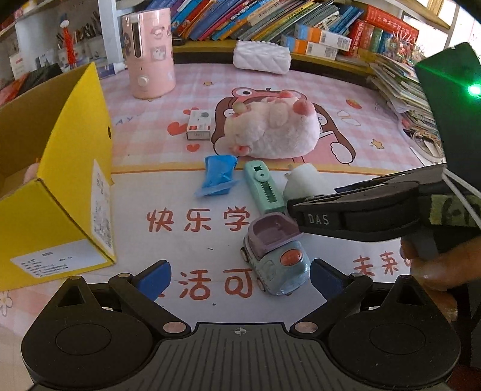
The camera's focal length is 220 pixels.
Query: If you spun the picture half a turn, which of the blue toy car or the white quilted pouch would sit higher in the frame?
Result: the blue toy car
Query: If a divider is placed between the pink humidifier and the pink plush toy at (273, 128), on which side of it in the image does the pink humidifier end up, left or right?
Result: left
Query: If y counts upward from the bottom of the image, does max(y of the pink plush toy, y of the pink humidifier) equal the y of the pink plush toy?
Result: no
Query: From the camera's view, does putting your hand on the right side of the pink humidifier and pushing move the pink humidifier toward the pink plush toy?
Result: no
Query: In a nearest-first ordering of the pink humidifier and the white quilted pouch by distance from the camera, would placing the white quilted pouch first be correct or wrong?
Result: wrong
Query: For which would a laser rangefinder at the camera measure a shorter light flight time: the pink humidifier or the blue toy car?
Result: the blue toy car
